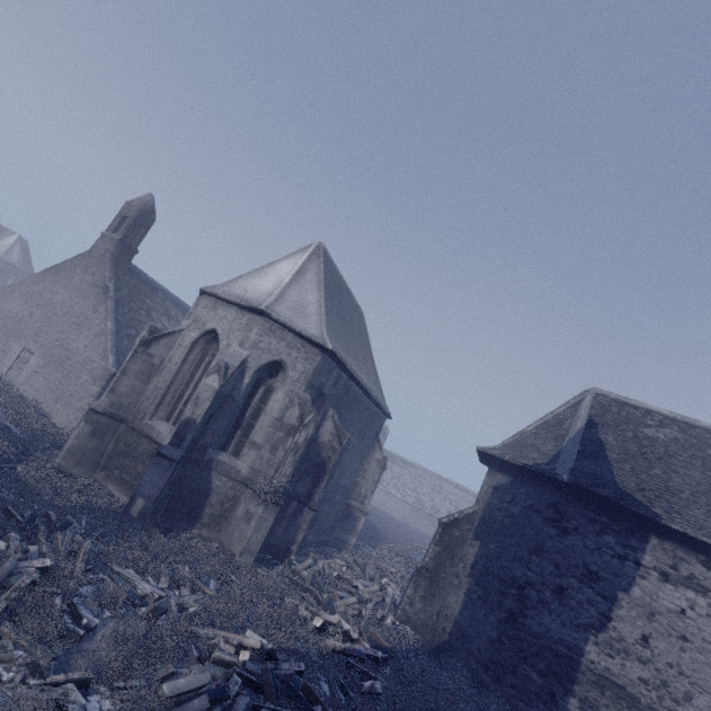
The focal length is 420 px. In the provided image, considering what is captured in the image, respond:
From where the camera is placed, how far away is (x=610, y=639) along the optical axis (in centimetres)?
1247

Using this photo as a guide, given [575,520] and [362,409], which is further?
[362,409]

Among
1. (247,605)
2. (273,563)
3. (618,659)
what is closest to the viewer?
(247,605)

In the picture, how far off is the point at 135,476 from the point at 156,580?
4.61 metres

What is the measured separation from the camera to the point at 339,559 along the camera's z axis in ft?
63.0

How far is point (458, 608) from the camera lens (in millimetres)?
15045

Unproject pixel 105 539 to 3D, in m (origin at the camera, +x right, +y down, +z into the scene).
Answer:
(-6.21, 4.57, 10.31)

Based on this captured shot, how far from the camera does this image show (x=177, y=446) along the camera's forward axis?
40.1ft

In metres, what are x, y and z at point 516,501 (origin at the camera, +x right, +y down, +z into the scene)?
(5.75, 5.27, 15.34)

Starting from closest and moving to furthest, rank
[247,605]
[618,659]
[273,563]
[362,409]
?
[247,605] < [618,659] < [273,563] < [362,409]

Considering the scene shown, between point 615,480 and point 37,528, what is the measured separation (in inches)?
628

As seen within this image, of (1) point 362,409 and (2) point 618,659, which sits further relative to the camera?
(1) point 362,409

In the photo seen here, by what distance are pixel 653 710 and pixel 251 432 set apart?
1389cm

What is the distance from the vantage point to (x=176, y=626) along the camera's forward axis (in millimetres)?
7963

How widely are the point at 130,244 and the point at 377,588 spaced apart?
22.3m

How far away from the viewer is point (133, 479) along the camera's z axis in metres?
13.3

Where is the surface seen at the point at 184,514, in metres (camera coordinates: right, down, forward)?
(-5.41, 5.02, 13.14)

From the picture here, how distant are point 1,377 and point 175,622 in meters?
21.1

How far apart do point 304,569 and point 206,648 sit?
7678 mm

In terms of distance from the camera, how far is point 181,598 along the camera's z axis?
9218mm

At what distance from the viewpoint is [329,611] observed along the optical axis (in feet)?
40.2

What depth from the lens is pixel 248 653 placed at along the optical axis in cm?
794

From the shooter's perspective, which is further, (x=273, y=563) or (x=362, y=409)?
(x=362, y=409)
